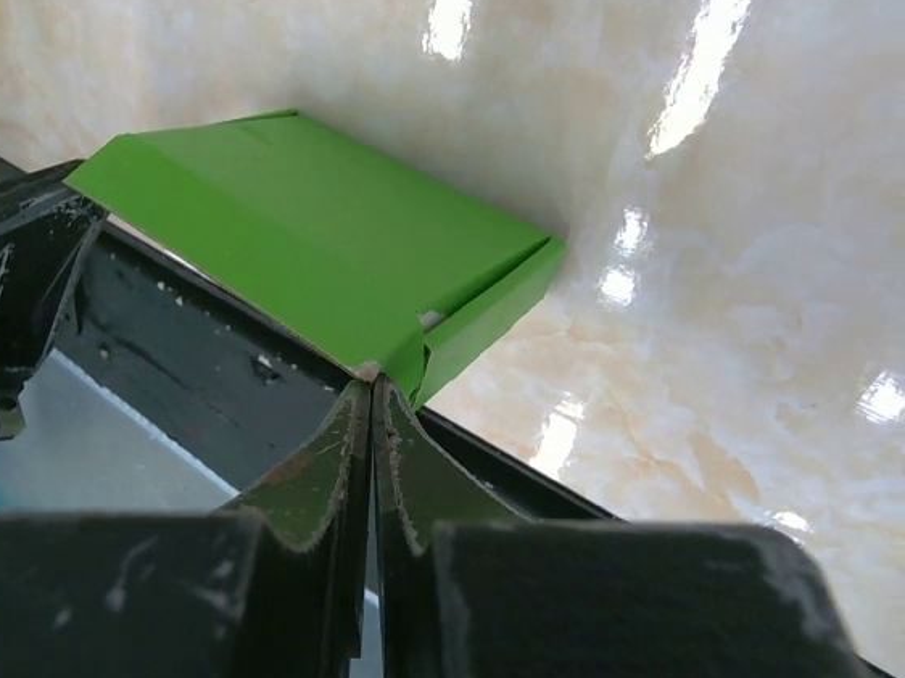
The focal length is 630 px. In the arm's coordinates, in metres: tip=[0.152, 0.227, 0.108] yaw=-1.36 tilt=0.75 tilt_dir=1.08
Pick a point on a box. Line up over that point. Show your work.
Box: pixel (387, 268)
Spot straight below the gripper: (409, 364)
Error right in the image ≈ -0.014 m
Error up in the image ≈ 0.019 m
Image right, in the arm's axes = (cos(yaw), sin(yaw)) = (cos(-1.36), sin(-1.36)) = (0.209, -0.978)
Image up, in the arm's axes = (-sin(yaw), cos(yaw)) = (0.978, 0.209)
Move = error right × image right + error up × image up = -0.014 × (0.209, -0.978) + 0.019 × (0.978, 0.209) = (0.016, 0.018) m
New position = tip + move = (0.152, 0.227) + (0.016, 0.018) = (0.168, 0.245) m
Length of the move = √(0.016² + 0.018²) = 0.024 m
Already lined up (within 0.02 m)? 0.024 ≥ 0.02, so no
